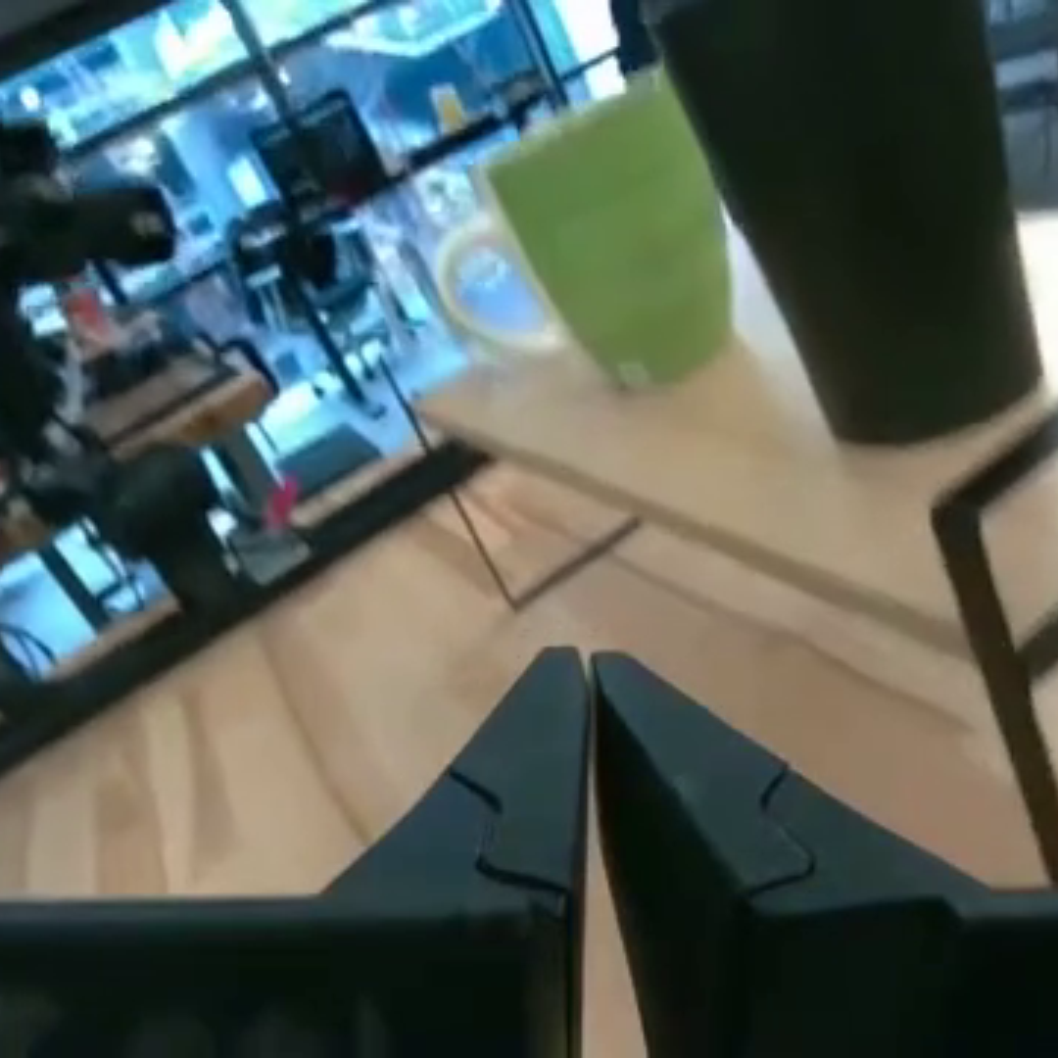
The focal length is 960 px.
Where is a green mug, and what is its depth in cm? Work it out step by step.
Pixel: (601, 218)
Opposite edges: (526, 137), (650, 384)
Size in pixels = √((650 − 526)² + (384 − 137)²) = 276 px
Real size ≈ 10.4 cm
Depth = focal length × real size / size in pixels = 960 × 10.4 / 276 = 36.2 cm
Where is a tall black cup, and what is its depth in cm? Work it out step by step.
Pixel: (836, 89)
Opposite edges: (741, 227), (1005, 186)
Size in pixels = √((1005 − 741)² + (227 − 186)²) = 267 px
Real size ≈ 6.3 cm
Depth = focal length × real size / size in pixels = 960 × 6.3 / 267 = 22.7 cm
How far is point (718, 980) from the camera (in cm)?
6.6
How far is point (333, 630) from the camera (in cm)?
69.2
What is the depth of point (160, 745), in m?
0.657
